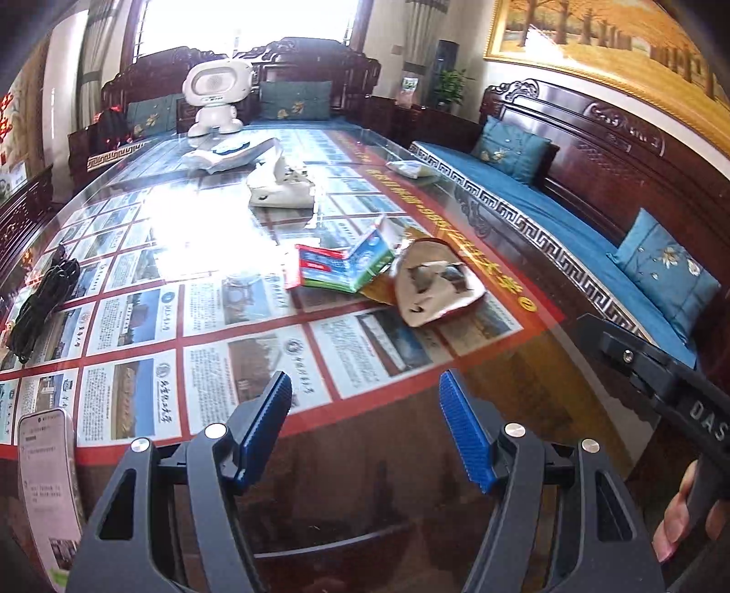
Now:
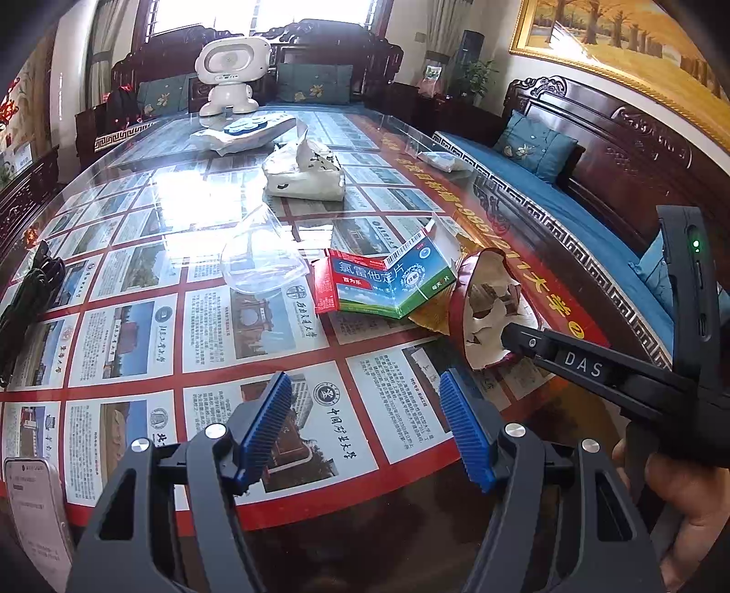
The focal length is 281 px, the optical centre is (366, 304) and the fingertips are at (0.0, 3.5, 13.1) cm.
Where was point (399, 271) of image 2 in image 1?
[355, 258]
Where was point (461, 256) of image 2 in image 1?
[402, 241]
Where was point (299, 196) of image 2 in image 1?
[277, 205]
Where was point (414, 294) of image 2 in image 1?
[364, 273]
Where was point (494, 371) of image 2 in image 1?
[437, 333]
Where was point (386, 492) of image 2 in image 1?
[338, 420]
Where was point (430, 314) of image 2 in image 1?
[377, 288]
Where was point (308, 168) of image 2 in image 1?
[283, 181]
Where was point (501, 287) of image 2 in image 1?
[438, 265]
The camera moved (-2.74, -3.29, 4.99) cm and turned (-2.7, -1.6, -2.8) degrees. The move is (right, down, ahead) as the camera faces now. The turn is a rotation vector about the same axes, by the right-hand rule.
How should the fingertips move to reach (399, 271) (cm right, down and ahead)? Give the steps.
In image 1: (355, 258)
Lens distortion: small
Without the rotation = (355, 258) rotated by (2.7, 1.6, 2.8) degrees = (365, 244)
Disparity in x = 365 − 399 = -34 px
Pixels from centre = 365 − 366 = -1 px
Depth = (focal length × move right − pixels from centre × move ahead) / disparity = (281 × (-2.74) − (-1) × 4.99) / (-34) = (-769.94 − (-4.99)) / (-34) = -764.95 / (-34) = 22.5 cm
Right of the camera = (x − centre x) × depth / focal length = (399 − 366) × 22.5 / 281 = 2.6 cm
Down from the camera = (y − centre y) × depth / focal length = (271 − 304) × 22.5 / 281 = -2.6 cm
Offset = (right, down, depth) − fingertips = (2.6, -2.6, 22.5) − (0.0, 3.5, 13.1) = (2.6, -6.1, 9.4) cm
Would closing now pinch that exact spot? no
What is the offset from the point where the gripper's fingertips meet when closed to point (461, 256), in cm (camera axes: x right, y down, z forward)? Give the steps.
In image 1: (402, 241)
Lens distortion: too large to triangulate
Depth by eye ≈ 19.9 cm
Right of the camera ≈ 7.0 cm
Down from the camera ≈ -3.6 cm
Offset = (right, down, depth) − fingertips = (7.0, -3.6, 19.9) − (0.0, 3.5, 13.1) = (7.0, -7.1, 6.8) cm
Would closing now pinch that exact spot? no
